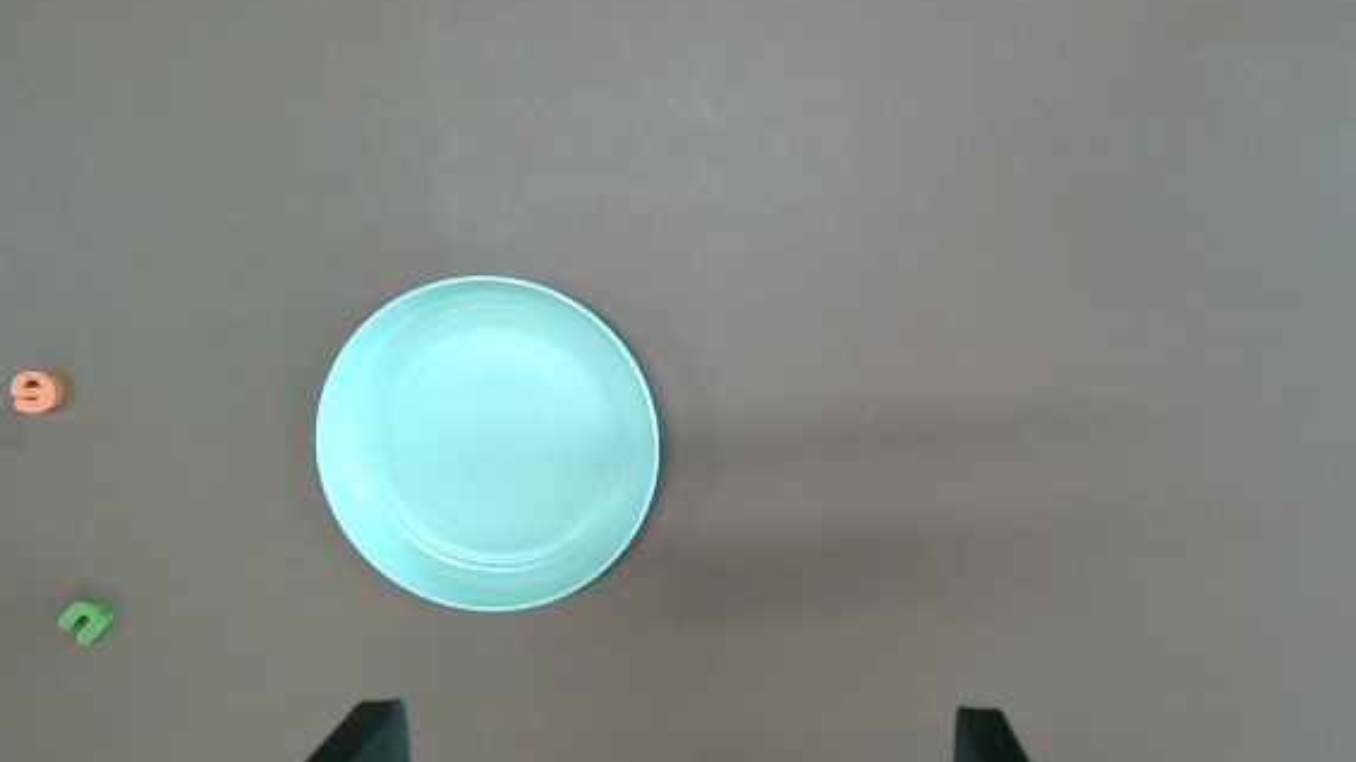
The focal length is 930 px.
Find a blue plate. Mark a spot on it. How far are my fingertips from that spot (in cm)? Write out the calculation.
Where the fingertips would meet: at (689, 727), depth ≈ 16.4 cm
Blue plate: at (487, 432), depth ≈ 55.7 cm
Ahead = object depth - fingertip depth = 55.7 - 16.4 = 39.3 cm
Right of the fingertips ≈ -14.7 cm
Down from the fingertips ≈ -3.4 cm
Distance = √(ahead² + right² + down²) = √(39.3² + (-14.7)² + (-3.4)²) = 42.1 cm
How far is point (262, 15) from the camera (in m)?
0.526
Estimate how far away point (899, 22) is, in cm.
53.3
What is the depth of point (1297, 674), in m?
0.589
